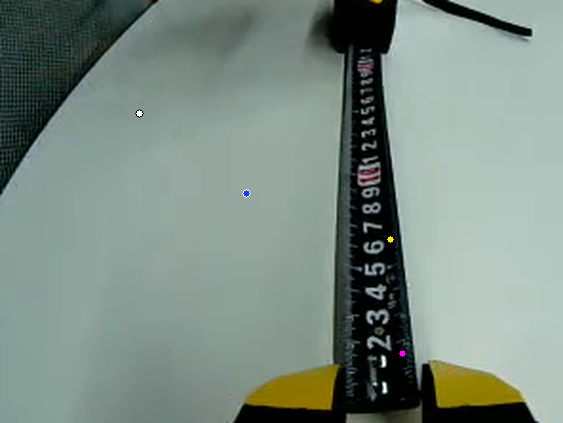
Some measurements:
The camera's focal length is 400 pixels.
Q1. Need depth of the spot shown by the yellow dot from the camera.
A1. 15.3 centimetres

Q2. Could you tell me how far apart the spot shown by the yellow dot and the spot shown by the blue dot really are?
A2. 7.8 centimetres

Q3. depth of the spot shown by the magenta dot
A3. 12.1 centimetres

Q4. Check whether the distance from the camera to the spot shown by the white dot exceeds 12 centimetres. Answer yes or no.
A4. yes

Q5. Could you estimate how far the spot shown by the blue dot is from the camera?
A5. 19.8 centimetres

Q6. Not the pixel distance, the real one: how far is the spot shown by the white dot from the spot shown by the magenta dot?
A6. 22.2 centimetres

